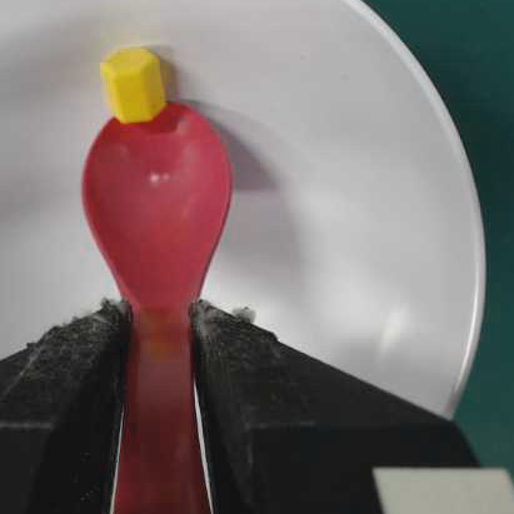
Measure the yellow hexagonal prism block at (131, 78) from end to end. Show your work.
Physical span ≈ 1.9 cm
Opposite edges: (127, 49), (138, 121)
Span in the image = √((138 - 127)² + (121 - 49)²) = 73 px
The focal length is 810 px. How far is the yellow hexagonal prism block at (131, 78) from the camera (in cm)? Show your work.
Distance from the camera = focal length · physical span / span in the image = 810 · 1.9 / 73 = 21.1 cm
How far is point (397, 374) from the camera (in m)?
0.19
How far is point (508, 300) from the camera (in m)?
0.24
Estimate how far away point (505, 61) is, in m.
0.24
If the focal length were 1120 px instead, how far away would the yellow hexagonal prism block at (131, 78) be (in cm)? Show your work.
Distance from the camera = focal length · physical span / span in the image = 1120 · 1.9 / 73 = 29.2 cm
